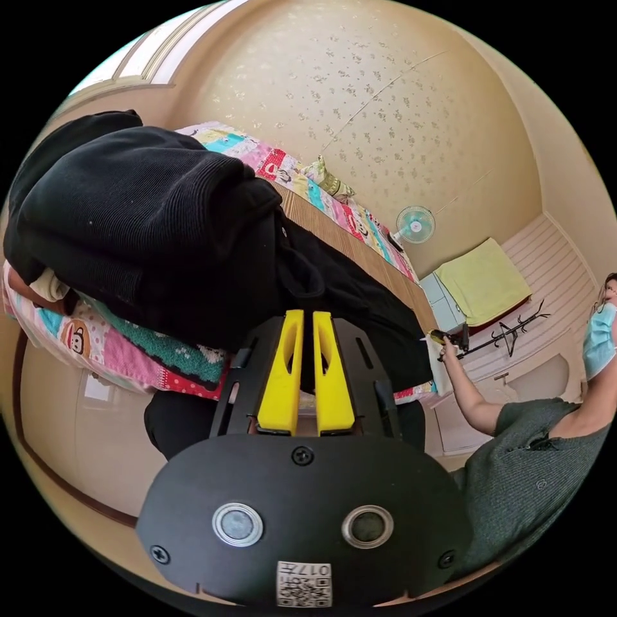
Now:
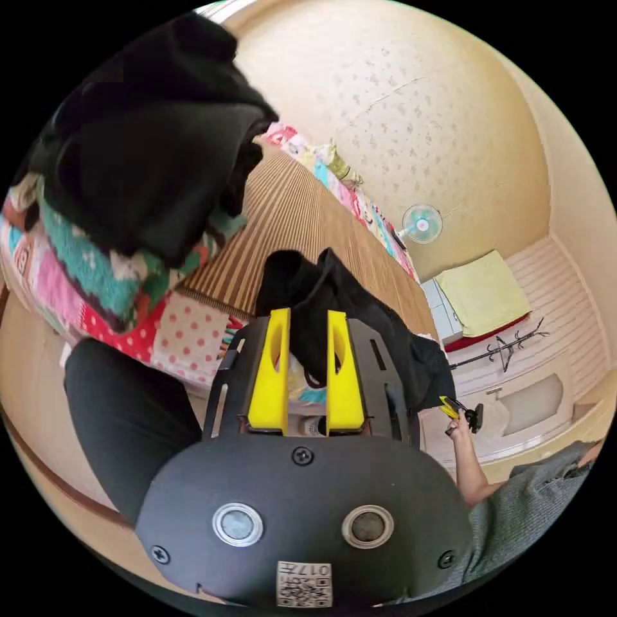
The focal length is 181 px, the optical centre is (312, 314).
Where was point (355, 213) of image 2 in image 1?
[351, 228]
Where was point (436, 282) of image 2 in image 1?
[435, 276]
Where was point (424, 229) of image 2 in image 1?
[418, 230]
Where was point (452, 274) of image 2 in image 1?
[451, 266]
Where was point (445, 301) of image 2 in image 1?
[446, 293]
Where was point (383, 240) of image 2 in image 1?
[380, 249]
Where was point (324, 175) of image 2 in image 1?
[317, 196]
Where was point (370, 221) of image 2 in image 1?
[366, 233]
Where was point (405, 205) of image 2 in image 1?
[398, 208]
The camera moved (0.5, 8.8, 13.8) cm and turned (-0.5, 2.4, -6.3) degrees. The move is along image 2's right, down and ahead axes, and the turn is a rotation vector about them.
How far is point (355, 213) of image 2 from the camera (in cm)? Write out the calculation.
Same point in image 1: (351, 228)
Lens distortion: too large to triangulate
Estimated depth: about 113.9 cm
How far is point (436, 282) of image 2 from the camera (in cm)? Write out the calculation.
Same point in image 1: (435, 276)
Lens distortion: too large to triangulate
Estimated depth: about 246.3 cm
